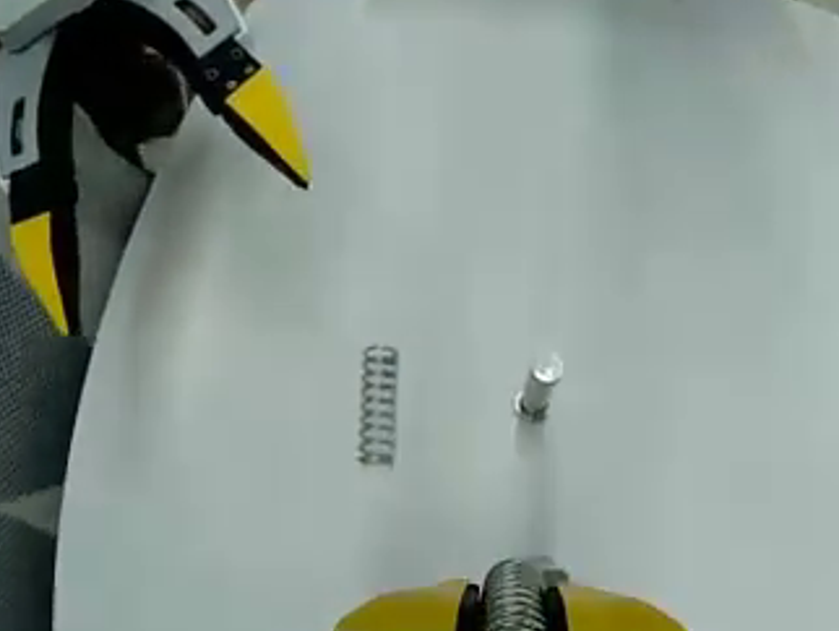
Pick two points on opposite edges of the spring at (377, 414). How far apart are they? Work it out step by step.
Actual size ≈ 5.5 cm
Endpoints: (375, 465), (380, 346)
Size in the image = √((380 - 375)² + (465 - 346)²) = 119 px
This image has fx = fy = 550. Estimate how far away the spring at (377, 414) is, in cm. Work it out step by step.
Distance = focal length × actual size / size in the image = 550 × 5.5 / 119 = 25.4 cm
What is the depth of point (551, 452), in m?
0.243
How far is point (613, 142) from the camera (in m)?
0.307
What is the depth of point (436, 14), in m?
0.346
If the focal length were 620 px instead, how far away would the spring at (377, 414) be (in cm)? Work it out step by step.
Distance = focal length × actual size / size in the image = 620 × 5.5 / 119 = 28.7 cm
